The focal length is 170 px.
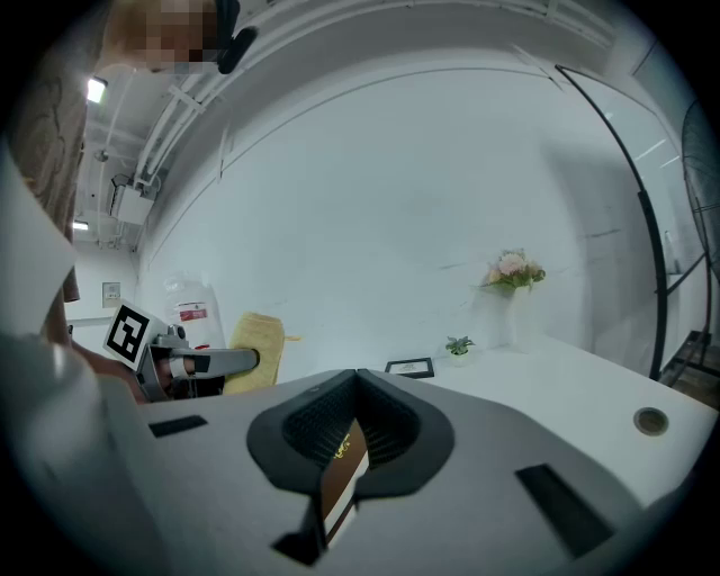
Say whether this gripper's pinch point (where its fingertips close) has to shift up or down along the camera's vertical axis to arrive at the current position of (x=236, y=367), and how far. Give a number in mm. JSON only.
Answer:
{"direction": "down", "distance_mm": 43}

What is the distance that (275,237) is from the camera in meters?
0.762

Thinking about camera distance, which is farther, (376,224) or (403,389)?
(376,224)

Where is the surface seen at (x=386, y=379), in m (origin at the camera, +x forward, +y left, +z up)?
(0.094, -0.016, -0.058)

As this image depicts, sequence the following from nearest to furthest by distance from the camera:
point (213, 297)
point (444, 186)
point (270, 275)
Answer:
1. point (444, 186)
2. point (270, 275)
3. point (213, 297)

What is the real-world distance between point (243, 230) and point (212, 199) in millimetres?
633

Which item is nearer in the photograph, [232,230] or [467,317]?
[467,317]

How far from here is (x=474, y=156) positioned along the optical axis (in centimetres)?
50.3

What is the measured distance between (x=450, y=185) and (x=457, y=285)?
1.214 ft

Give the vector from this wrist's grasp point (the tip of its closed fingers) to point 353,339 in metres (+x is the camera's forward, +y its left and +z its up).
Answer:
(0.526, 0.017, -0.160)

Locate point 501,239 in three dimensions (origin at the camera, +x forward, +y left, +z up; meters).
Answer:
(0.483, -0.492, 0.156)

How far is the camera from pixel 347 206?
0.651 m

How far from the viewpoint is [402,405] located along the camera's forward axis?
67mm

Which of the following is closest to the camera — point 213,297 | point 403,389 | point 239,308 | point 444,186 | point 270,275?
point 403,389

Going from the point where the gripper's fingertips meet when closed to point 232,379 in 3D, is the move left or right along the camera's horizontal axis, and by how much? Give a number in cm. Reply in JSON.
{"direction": "left", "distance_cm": 14.7}

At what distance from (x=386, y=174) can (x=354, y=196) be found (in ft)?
0.503

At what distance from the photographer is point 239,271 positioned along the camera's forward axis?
844mm

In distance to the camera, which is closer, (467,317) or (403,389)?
(403,389)

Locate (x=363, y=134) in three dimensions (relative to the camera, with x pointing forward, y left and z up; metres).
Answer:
(0.639, -0.018, 0.693)

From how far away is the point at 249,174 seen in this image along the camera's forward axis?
0.866m

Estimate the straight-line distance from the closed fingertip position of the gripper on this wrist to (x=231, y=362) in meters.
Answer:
0.152

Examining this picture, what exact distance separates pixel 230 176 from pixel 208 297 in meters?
0.891

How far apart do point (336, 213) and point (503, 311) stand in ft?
2.380

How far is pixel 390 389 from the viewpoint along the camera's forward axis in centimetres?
8.0

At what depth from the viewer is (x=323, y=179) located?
27.18 inches

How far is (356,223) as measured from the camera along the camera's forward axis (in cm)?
63.8

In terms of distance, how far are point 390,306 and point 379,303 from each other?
0.138 ft
